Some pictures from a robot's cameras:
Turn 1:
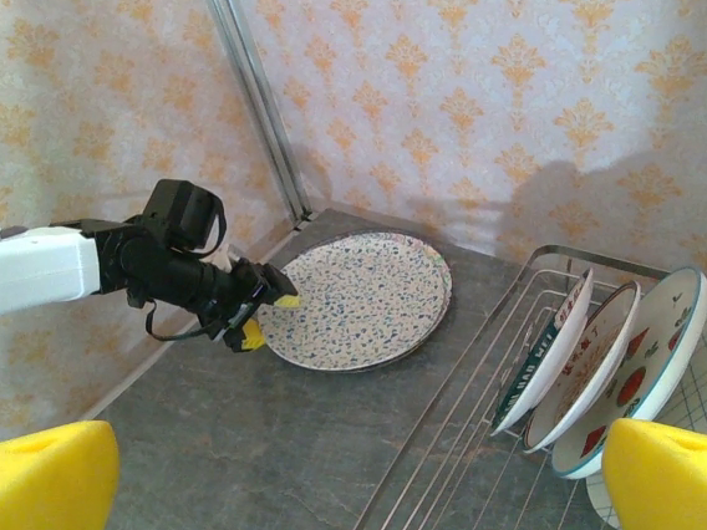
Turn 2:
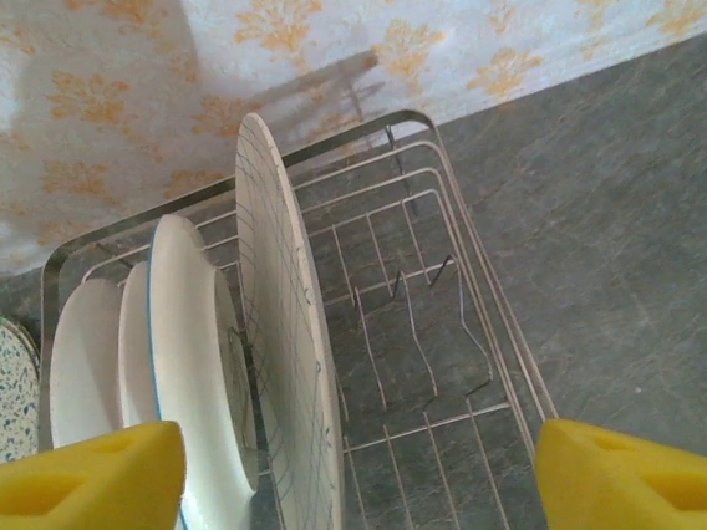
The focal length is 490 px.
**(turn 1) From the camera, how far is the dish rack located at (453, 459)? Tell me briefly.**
Around 49.8cm.

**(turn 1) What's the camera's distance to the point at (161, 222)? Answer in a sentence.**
The depth is 48.4cm.

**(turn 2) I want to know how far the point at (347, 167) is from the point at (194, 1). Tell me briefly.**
Around 19.3cm, point to point.

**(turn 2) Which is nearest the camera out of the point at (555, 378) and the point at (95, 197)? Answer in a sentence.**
I'd say the point at (555, 378).

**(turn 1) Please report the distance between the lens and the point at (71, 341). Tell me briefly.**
Around 68.6cm.

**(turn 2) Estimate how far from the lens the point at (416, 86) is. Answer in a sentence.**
That's 38.5cm.

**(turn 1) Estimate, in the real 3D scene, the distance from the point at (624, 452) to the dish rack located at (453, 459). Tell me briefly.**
roughly 44.6cm

